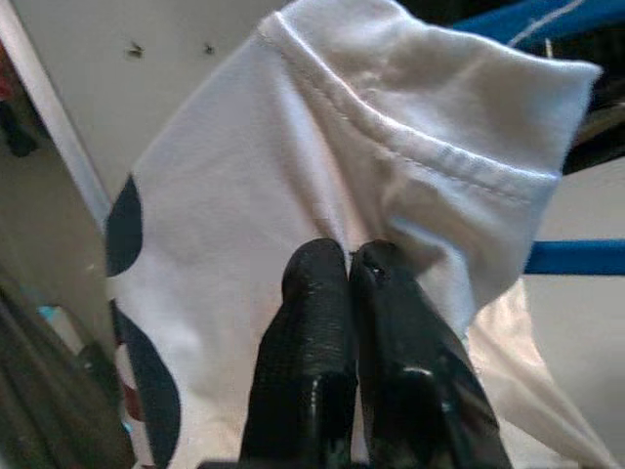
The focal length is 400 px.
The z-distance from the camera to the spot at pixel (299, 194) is 10.8 centimetres.
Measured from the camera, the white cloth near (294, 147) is 10.7 centimetres away.
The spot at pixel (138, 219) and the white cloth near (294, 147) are 7.0 centimetres apart.
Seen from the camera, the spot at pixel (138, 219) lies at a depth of 14.2 centimetres.
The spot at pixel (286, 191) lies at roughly 11.0 centimetres from the camera.
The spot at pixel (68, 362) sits 107.2 centimetres from the camera.
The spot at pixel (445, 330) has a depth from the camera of 6.5 centimetres.
